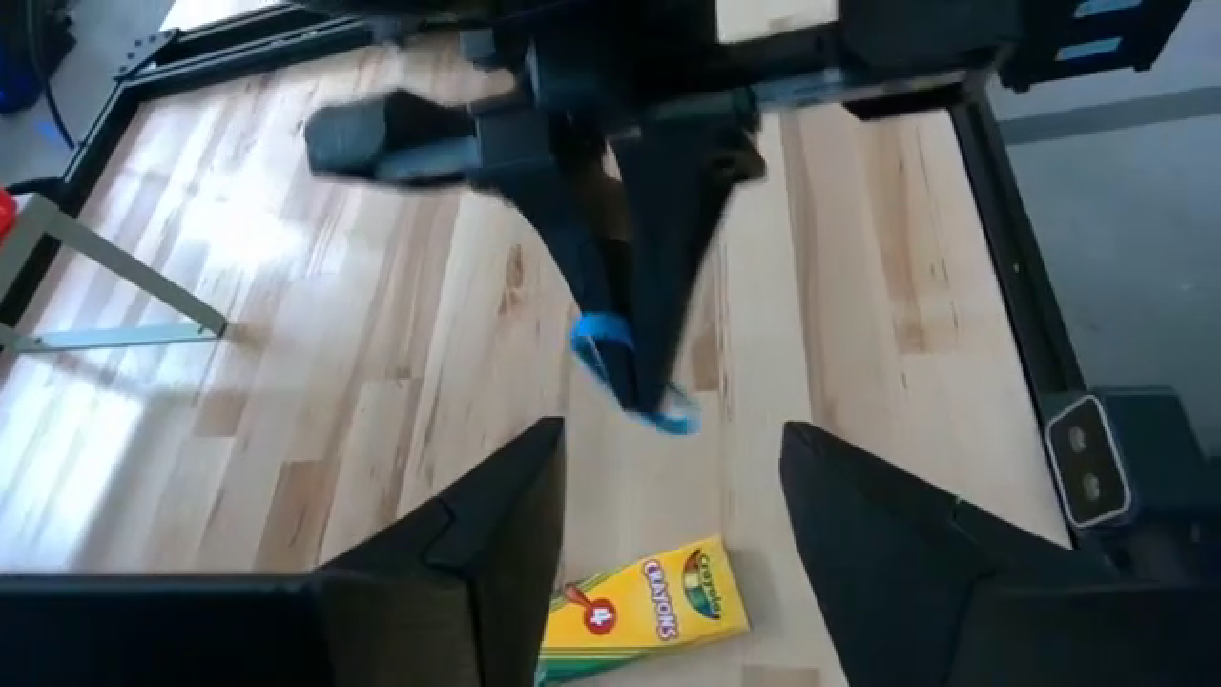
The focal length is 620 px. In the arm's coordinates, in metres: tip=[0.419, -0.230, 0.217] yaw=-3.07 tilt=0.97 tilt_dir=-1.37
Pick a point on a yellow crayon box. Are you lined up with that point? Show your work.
Yellow crayon box: pixel (659, 607)
Going straight down, the gripper lands at: (722, 641)
Gap right in the image ≈ -0.026 m
Gap up in the image ≈ 0.013 m
Image right, in the arm's axes = (cos(yaw), sin(yaw)) = (cos(-3.07), sin(-3.07)) = (-0.997, -0.072)
Image up, in the arm's axes = (-sin(yaw), cos(yaw)) = (0.072, -0.997)
Move = gap right * image right + gap up * image up = -0.026 * (-0.997, -0.072) + 0.013 * (0.072, -0.997) = (0.027, -0.011) m
New position = tip + move = (0.419, -0.230) + (0.027, -0.011) = (0.446, -0.241) m
Distance to move = sqrt(0.027^2 + (-0.011)^2) = 0.029 m
Lined up (within 0.02 m)? 0.029 >= 0.02, so no
